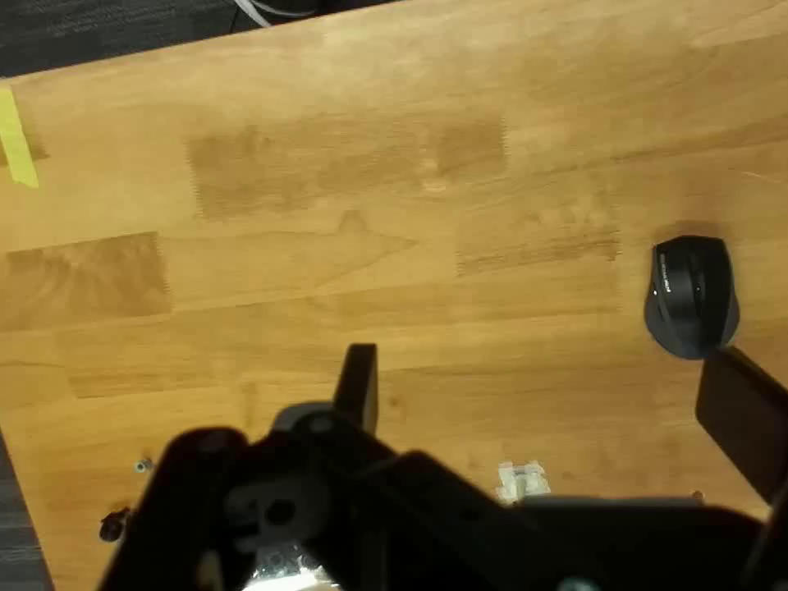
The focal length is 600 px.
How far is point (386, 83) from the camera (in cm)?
49.0
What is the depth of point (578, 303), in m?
0.52
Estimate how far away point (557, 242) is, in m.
0.50
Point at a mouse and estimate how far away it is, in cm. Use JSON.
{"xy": [690, 296], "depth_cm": 46.4}
